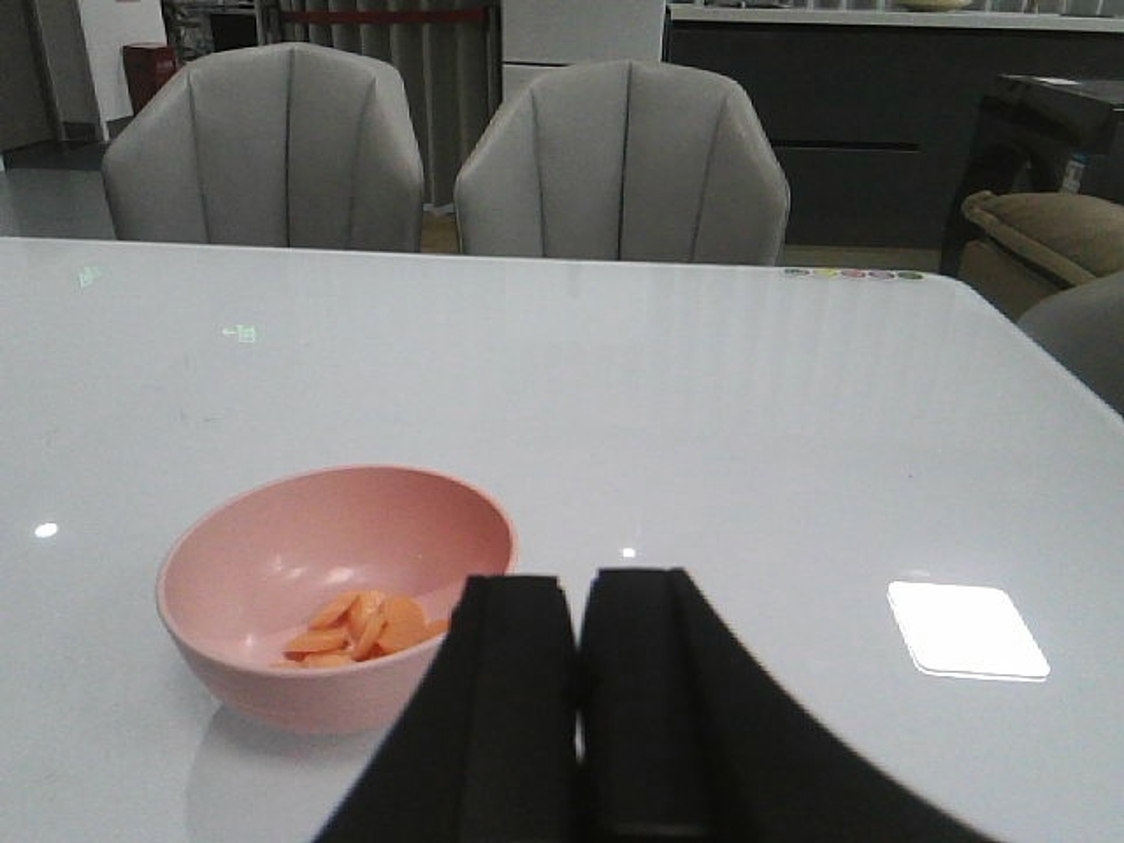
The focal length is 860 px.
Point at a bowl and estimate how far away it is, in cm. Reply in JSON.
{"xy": [252, 571], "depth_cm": 38.0}
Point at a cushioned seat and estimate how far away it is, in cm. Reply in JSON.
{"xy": [283, 144], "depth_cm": 135.5}
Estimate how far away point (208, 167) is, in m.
1.334
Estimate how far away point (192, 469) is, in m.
0.509
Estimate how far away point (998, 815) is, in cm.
30.9
